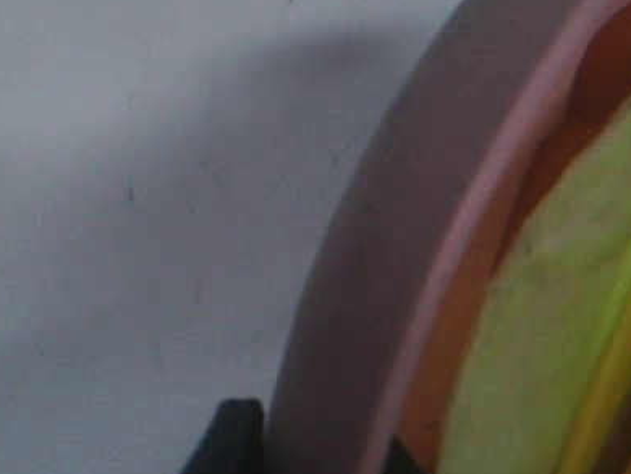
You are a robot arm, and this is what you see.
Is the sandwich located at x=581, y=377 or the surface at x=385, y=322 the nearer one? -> The surface at x=385, y=322
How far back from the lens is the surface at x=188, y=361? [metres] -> 0.275 m
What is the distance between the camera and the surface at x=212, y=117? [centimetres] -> 25.9 cm
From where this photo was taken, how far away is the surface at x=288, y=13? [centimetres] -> 26.8 cm
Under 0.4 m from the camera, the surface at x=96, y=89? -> Yep
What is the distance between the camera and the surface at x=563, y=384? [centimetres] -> 11.8 cm
